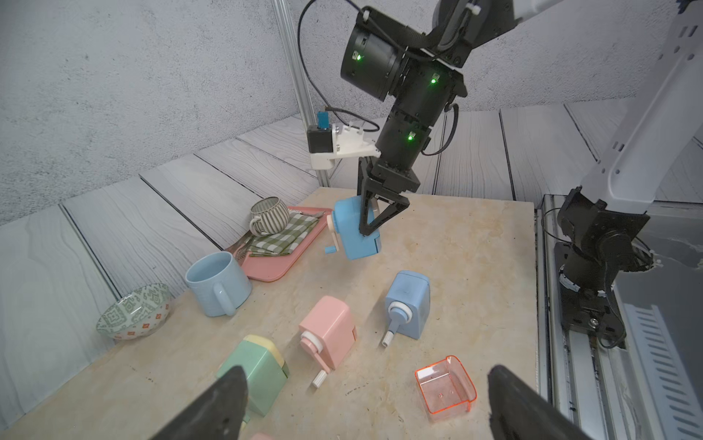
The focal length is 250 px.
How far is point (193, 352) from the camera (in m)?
0.420
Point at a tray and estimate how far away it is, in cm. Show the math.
Position in the image: (445, 388)
Edge pixels: (422, 396), (471, 379)
Size in the image = sqrt((471 - 422)^2 + (396 - 379)^2) = 52 px
Real size ≈ 6.6 cm
Depth = focal length * real size / size in the image = 250 * 6.6 / 52 = 31.7 cm
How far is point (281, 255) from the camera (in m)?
0.596
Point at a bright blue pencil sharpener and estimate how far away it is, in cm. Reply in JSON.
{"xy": [353, 228], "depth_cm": 35.9}
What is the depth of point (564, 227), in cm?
37.6
